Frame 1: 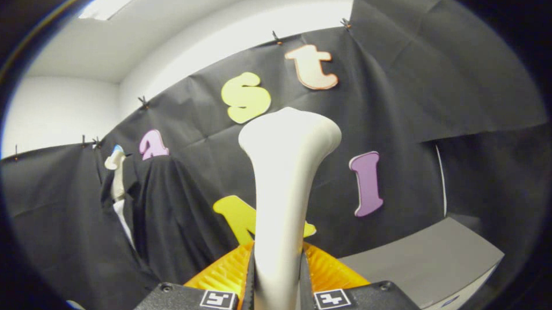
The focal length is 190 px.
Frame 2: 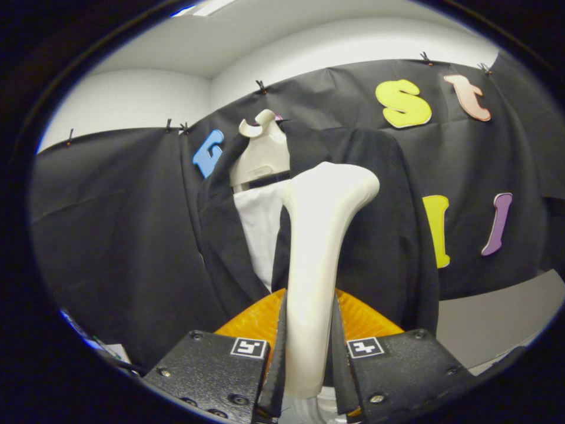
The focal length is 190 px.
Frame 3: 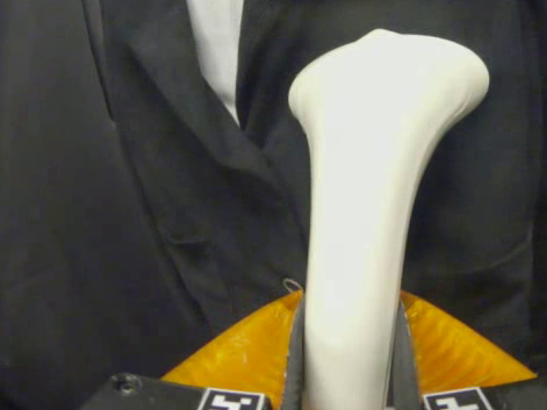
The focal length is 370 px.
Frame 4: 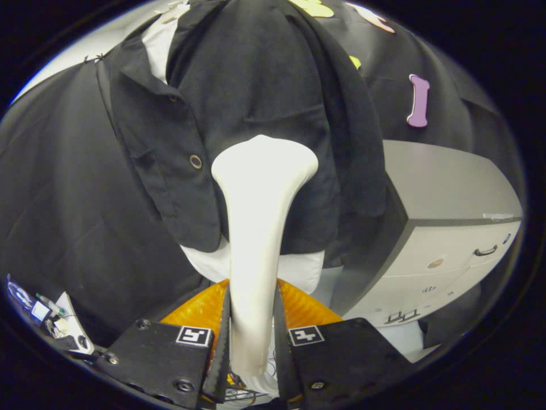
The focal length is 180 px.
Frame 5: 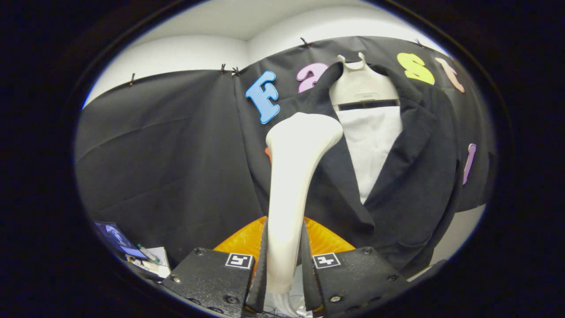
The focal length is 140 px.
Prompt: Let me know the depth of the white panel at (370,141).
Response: 21.7 centimetres

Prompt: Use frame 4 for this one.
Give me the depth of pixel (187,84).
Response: 17.3 centimetres

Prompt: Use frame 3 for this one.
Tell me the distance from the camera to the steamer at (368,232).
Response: 12.2 centimetres

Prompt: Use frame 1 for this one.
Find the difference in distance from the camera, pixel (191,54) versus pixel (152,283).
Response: 60.7 centimetres

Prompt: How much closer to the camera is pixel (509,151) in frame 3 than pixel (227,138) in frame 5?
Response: 64.2 centimetres

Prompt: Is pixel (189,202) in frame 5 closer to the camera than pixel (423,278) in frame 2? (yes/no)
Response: no

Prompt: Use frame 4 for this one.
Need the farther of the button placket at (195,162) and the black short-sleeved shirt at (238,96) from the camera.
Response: the button placket

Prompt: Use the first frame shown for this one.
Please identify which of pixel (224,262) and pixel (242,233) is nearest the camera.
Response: pixel (224,262)

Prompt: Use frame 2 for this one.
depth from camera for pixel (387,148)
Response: 21.8 centimetres

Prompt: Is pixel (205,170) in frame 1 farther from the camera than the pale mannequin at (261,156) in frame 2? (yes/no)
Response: yes

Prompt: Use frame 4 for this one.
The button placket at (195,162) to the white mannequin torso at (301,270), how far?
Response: 26.6 centimetres

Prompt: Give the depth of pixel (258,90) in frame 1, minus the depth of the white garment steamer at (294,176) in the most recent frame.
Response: 63.0 centimetres

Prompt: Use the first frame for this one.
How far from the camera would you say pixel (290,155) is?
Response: 13.2 centimetres

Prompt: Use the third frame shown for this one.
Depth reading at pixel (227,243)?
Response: 33.1 centimetres

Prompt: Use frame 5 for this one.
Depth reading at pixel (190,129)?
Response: 63.1 centimetres

